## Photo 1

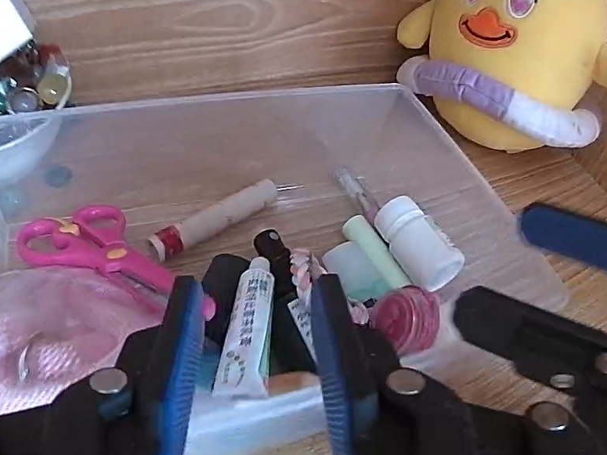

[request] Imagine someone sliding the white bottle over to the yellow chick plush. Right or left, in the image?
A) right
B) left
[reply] A
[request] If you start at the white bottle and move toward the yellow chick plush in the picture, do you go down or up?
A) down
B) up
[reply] B
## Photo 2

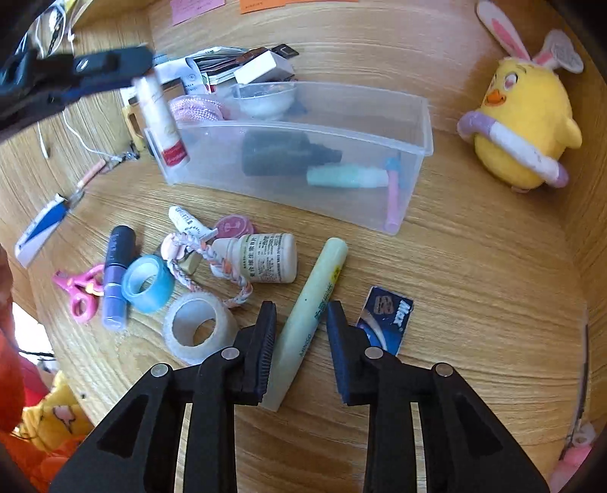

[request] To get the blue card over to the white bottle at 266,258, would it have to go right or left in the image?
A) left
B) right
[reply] A
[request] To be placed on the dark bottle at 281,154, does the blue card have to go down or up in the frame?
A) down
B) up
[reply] B
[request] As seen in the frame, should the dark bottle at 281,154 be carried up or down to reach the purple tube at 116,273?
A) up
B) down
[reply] B
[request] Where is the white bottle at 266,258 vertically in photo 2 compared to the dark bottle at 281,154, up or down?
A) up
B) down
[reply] B
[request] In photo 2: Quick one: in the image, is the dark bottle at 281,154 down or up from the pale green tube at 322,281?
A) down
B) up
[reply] B
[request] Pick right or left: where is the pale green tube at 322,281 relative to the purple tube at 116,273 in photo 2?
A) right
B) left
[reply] A
